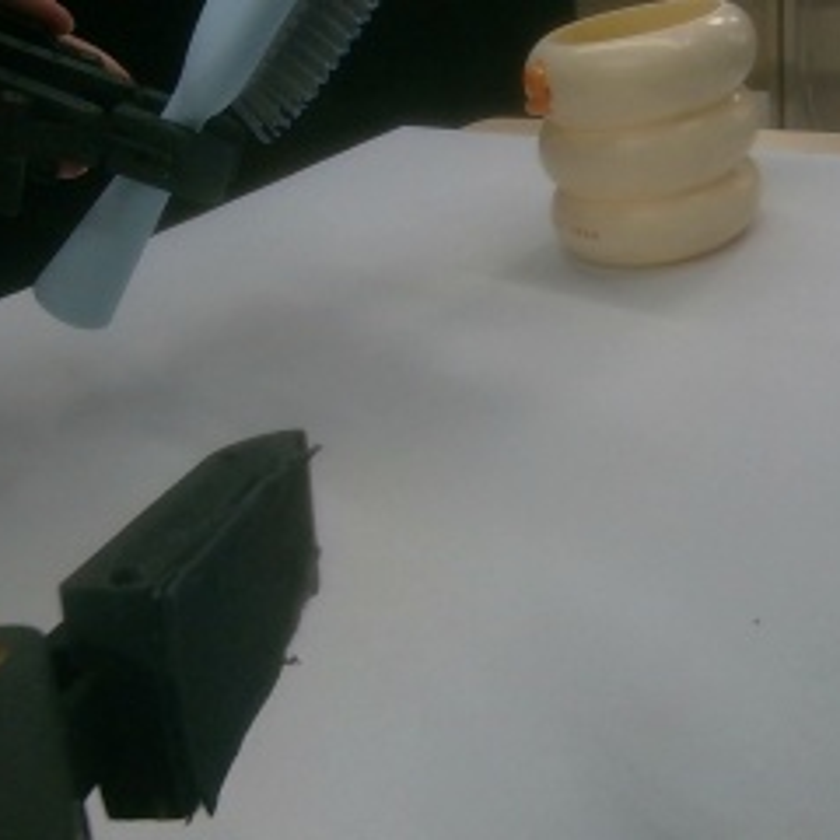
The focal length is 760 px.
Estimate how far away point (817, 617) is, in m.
0.184
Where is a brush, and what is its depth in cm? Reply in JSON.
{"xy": [271, 43], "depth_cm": 25.7}
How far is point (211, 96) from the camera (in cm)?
26.1
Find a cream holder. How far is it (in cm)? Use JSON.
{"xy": [635, 75], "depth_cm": 30.9}
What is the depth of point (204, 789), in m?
0.070
